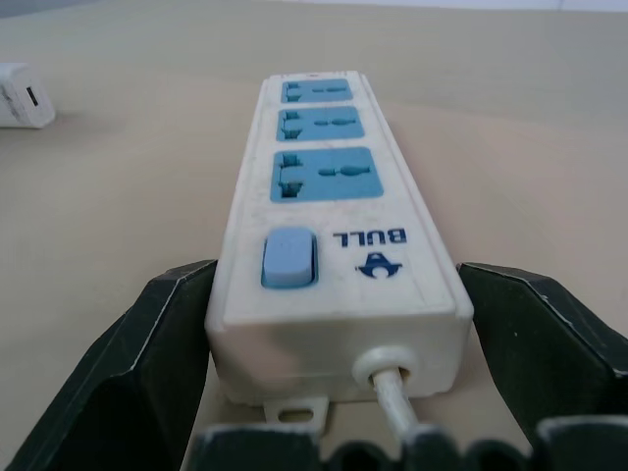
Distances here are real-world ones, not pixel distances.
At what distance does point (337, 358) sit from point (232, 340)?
0.023 meters

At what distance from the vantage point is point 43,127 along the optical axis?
9.29 inches

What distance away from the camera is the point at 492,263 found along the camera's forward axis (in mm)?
133

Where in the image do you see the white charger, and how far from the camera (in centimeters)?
(22,95), 21.9 centimeters

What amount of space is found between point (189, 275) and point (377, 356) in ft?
0.142

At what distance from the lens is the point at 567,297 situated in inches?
2.72

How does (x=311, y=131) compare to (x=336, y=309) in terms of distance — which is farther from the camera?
(x=311, y=131)

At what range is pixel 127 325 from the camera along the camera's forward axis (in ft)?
0.214

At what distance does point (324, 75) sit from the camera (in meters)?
0.195

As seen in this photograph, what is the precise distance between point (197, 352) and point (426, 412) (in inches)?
2.29

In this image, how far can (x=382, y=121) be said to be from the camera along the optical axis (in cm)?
15.0

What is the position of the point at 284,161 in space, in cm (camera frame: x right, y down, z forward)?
(-0.8, -2.4, 12.8)

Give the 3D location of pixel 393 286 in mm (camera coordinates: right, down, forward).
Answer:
(18, 11, 81)

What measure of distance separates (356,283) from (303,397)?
0.031m

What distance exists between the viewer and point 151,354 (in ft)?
0.199

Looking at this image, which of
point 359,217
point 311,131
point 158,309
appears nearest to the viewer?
point 158,309

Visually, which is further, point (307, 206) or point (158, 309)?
point (307, 206)

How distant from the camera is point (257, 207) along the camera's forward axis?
106mm
